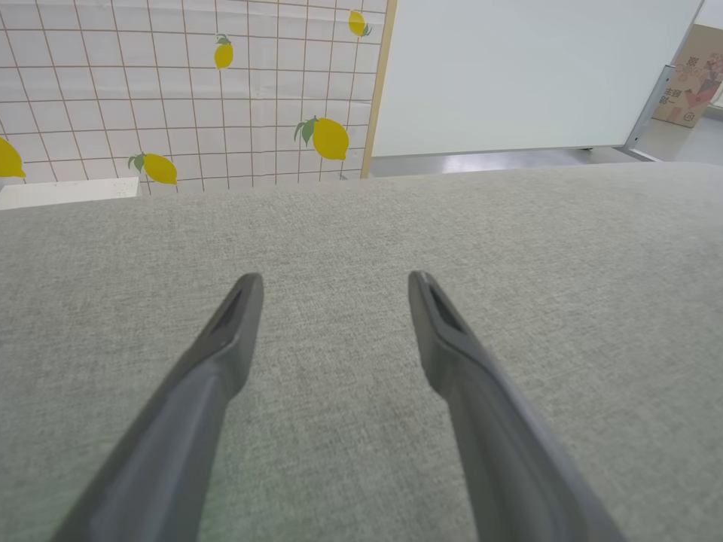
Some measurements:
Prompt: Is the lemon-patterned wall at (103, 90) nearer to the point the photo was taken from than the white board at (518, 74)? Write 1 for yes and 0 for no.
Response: 1

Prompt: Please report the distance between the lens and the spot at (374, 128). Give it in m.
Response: 0.768

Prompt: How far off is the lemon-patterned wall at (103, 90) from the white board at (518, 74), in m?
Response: 1.036

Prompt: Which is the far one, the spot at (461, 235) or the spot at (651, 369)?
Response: spot at (461, 235)

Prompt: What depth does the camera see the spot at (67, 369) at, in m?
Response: 0.106

